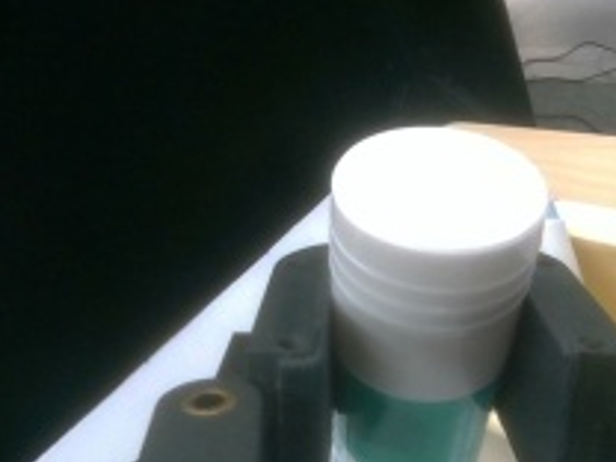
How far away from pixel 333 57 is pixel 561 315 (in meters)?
1.307

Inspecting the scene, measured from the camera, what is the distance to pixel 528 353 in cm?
7.9

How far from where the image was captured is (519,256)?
0.072m

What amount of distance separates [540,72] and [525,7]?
22.58 inches

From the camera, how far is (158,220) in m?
1.146

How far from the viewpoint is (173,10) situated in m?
1.131

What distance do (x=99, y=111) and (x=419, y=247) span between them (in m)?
1.089

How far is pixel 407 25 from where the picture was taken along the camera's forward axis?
137.3 cm

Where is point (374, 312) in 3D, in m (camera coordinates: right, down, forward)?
(0.008, 0.010, 0.077)

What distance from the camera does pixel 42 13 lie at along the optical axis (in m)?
1.024

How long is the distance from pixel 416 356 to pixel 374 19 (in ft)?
4.564

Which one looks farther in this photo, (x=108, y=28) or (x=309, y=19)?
(x=309, y=19)

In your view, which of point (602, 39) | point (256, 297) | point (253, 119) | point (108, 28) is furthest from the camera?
point (602, 39)

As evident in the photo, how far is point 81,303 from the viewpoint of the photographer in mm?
1079

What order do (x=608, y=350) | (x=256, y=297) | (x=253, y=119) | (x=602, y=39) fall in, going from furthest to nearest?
(x=602, y=39), (x=253, y=119), (x=256, y=297), (x=608, y=350)

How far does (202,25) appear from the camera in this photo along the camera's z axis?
1164 millimetres

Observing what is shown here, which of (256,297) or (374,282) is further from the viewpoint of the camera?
(256,297)

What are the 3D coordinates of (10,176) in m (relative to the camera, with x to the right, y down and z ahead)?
(-0.451, -0.083, 1.020)

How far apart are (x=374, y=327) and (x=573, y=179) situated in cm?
42.1

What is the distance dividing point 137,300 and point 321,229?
692 mm

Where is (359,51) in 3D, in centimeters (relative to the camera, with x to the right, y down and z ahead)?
(11.3, -37.8, 136.8)

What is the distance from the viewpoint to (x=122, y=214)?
111.1 centimetres
